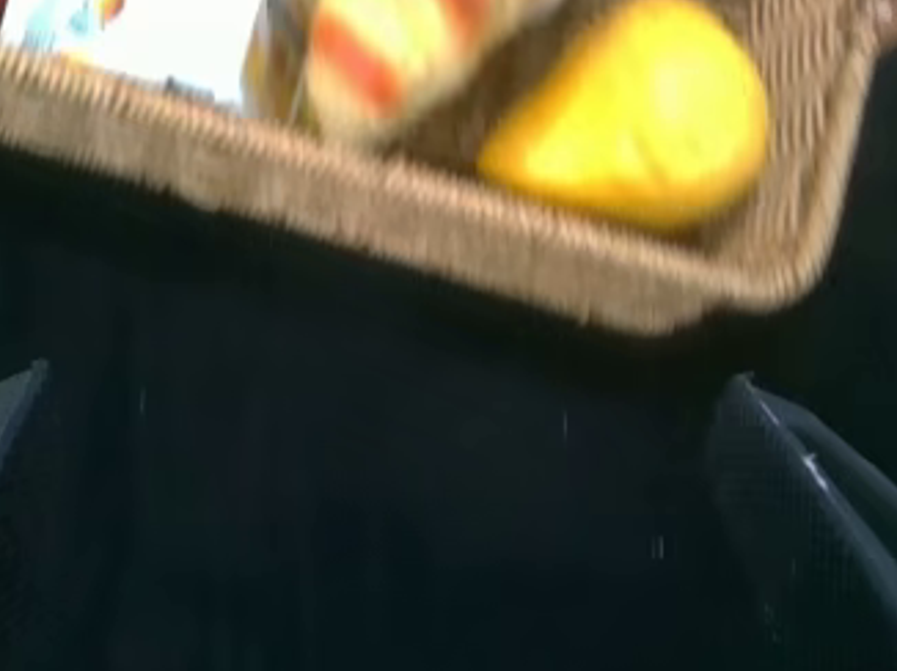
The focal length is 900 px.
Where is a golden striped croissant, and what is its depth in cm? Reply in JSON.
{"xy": [425, 1], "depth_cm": 25.5}
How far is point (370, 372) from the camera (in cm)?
31.5
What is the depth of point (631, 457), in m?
0.329
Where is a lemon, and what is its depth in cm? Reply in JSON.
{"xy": [634, 144], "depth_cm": 26.9}
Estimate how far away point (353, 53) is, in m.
0.250
